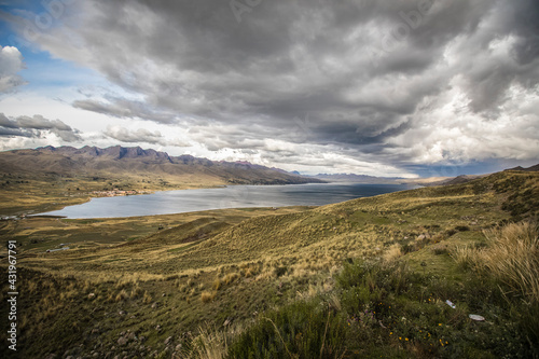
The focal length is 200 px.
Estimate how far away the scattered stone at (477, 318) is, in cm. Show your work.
Edges: (468, 316), (485, 318)
Real size ≈ 29.3 cm
Apparent size = √((485 − 468)² + (318 − 316)²) = 17 px
Depth = focal length × real size ÷ apparent size = 200 × 29.3 ÷ 17 = 344.7 cm
